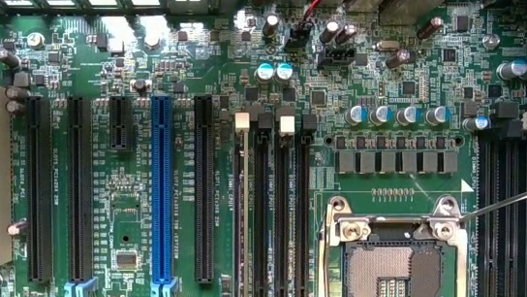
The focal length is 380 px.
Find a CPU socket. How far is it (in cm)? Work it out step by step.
Position in the image: (388, 292)
Opposite edges: (316, 290), (466, 289)
Size in the image = sqrt((466 - 316)^2 + (290 - 289)^2) = 150 px
Actual size ≈ 7.8 cm
Depth = focal length * actual size / size in the image = 380 * 7.8 / 150 = 19.8 cm
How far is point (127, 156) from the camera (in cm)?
19.4
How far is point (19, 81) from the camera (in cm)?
19.0
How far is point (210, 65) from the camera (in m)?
0.19
